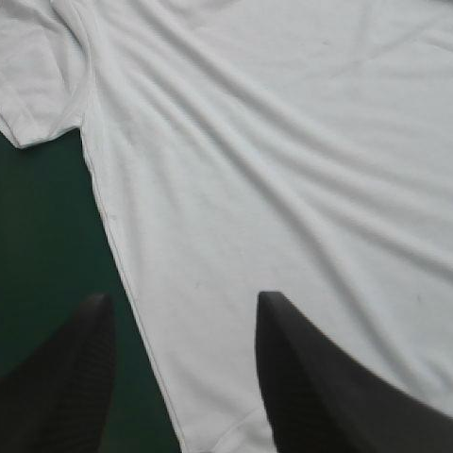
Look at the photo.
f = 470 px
Question: How far left or right should I steer the arm to line up with the T-shirt near (291,146) (centimeters)? Format: JSON Positive means left.
Answer: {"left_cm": -9.2}

Question: What forward distance along the gripper's pointing direction separates the fingertips from the T-shirt near (291,146) (centimeters)? Format: JSON
Answer: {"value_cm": 27.7}

